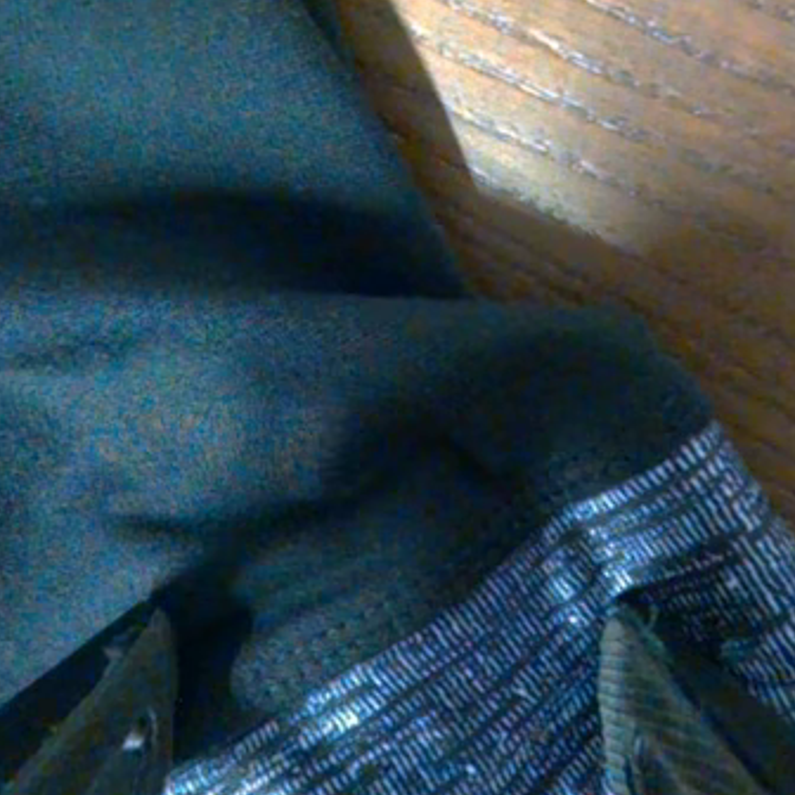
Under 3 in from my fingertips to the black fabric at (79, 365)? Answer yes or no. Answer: Yes
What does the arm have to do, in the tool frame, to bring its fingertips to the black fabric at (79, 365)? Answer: 1.6 in to the left, 1.2 in up, 0.8 in forward
